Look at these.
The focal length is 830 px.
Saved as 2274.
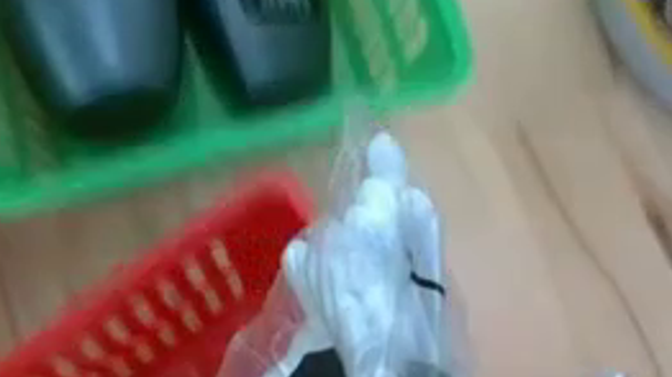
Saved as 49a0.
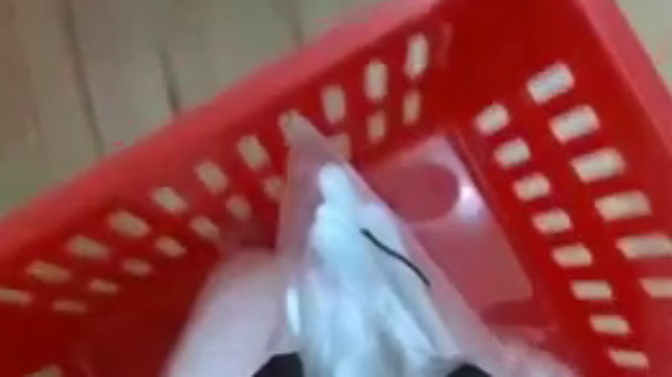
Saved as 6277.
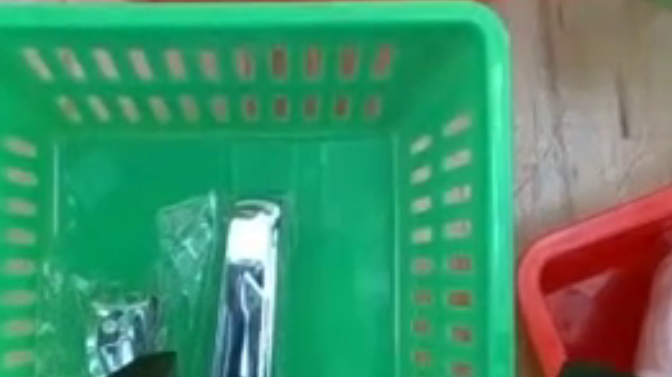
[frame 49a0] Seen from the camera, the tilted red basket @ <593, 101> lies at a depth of 11.8 centimetres.
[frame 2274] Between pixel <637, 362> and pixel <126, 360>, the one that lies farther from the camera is pixel <637, 362>.
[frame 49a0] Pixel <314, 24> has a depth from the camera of 16.7 centimetres.
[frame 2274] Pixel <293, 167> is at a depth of 23.5 centimetres.
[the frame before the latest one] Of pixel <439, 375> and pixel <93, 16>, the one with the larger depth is pixel <93, 16>.
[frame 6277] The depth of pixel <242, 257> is 19.6 centimetres.
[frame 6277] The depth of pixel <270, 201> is 20.2 centimetres.
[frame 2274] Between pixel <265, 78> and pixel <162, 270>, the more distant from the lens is pixel <265, 78>.
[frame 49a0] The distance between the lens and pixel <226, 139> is 10.9 centimetres.
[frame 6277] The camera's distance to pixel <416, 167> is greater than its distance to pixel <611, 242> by 3.5 centimetres.
